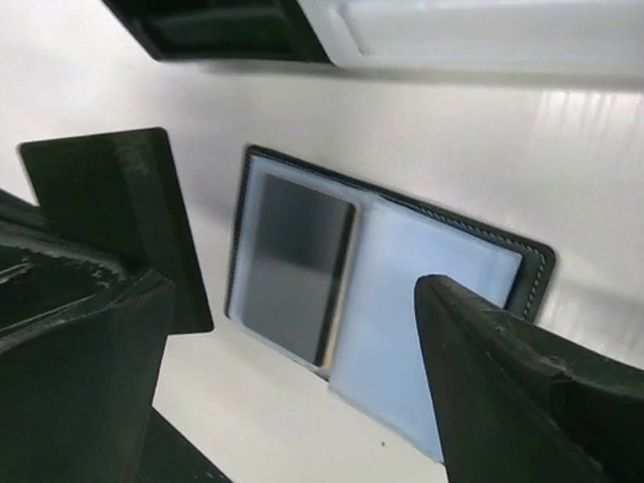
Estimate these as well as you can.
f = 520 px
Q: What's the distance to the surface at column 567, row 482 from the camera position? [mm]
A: 70 mm
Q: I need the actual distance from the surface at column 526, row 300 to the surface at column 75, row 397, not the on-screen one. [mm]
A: 161 mm
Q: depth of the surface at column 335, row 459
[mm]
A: 274 mm
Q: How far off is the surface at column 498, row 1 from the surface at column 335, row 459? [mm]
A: 224 mm
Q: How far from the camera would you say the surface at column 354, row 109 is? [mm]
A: 236 mm
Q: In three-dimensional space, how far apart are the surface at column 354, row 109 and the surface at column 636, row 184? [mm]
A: 116 mm
